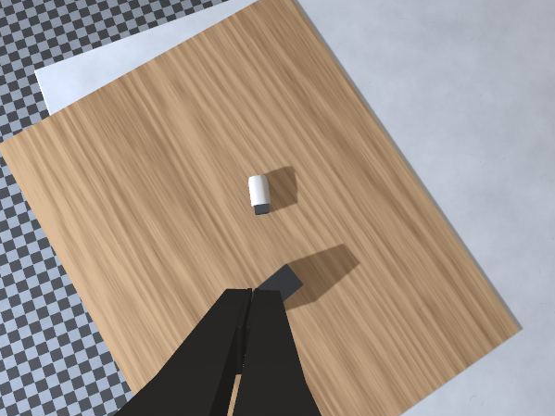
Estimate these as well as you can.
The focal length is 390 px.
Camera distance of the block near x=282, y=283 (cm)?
43.1
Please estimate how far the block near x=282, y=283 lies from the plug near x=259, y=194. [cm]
10.5
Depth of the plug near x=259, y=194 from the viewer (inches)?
18.1
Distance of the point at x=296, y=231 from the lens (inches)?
18.7
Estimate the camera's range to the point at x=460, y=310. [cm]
46.5
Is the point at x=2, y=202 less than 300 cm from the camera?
yes
